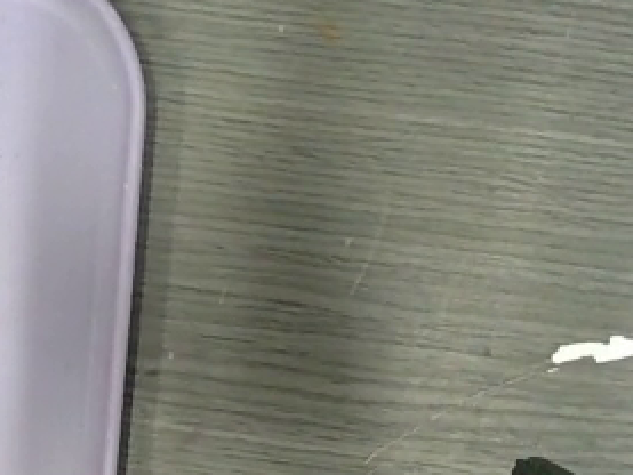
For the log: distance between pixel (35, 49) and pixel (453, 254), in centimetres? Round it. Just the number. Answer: 11
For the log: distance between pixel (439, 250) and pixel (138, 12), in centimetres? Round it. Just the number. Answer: 9
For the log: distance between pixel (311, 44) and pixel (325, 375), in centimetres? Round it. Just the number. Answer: 8
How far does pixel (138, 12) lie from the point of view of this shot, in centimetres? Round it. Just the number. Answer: 22
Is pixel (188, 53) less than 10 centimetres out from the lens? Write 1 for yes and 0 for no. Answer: 0
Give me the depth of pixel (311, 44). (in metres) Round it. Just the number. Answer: 0.22
